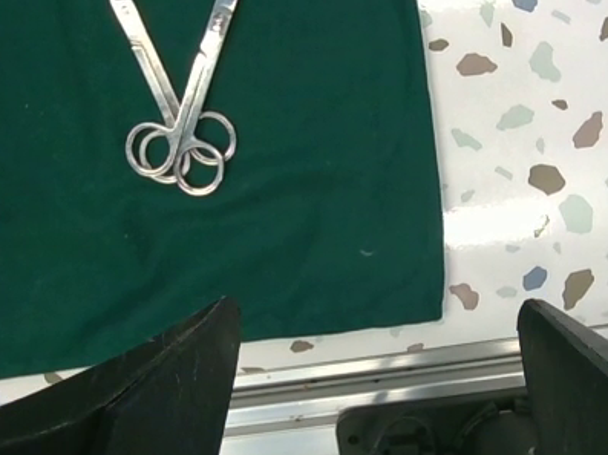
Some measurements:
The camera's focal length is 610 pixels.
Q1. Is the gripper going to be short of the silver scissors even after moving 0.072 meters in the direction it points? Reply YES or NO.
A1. YES

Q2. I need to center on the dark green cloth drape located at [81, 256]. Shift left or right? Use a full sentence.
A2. To line up with the dark green cloth drape, the gripper must shift left.

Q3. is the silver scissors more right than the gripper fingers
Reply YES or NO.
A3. NO

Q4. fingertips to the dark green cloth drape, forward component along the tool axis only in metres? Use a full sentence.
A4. The approach-axis offset between the TCP and the dark green cloth drape is 0.125 meters.

